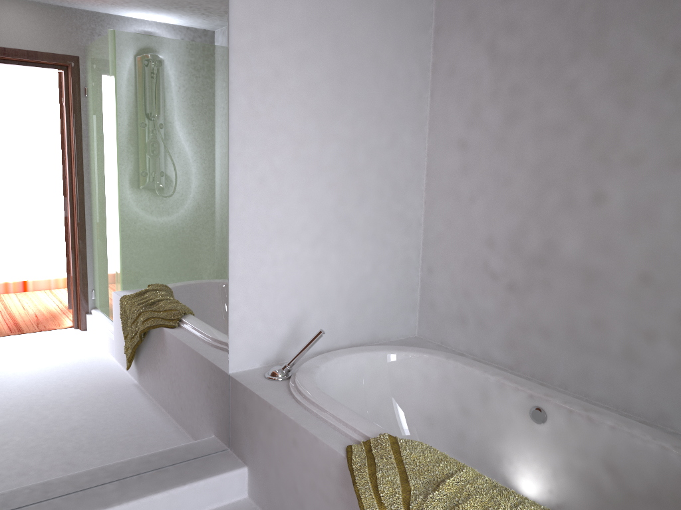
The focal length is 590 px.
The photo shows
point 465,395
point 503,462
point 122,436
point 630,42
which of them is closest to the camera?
point 630,42

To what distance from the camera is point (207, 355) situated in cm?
232

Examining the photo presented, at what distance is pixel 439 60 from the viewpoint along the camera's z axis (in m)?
2.76

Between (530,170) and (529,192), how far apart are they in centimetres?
9

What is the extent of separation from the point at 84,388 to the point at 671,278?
6.70 ft

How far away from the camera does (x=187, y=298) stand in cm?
224

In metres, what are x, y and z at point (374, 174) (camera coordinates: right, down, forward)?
(0.16, -0.37, 2.70)

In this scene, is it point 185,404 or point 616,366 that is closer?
point 616,366

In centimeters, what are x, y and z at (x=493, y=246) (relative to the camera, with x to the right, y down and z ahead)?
(67, -4, 258)

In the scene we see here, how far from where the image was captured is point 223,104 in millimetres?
2205

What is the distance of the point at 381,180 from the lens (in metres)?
2.73

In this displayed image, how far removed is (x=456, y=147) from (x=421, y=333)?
940 millimetres

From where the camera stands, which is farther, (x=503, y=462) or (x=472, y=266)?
(x=472, y=266)

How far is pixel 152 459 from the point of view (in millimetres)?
2247

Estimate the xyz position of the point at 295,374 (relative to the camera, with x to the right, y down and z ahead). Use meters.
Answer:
(-0.18, 0.47, 2.33)

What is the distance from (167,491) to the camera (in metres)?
2.13

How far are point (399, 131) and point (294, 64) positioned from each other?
620 millimetres

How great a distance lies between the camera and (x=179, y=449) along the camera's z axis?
231cm

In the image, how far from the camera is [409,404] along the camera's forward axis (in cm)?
264

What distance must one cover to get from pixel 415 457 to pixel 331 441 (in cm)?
31

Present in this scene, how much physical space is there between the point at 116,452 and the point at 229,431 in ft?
1.48

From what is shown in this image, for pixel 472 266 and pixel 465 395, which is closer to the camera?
pixel 465 395

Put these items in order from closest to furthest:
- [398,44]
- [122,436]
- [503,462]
[122,436] < [503,462] < [398,44]
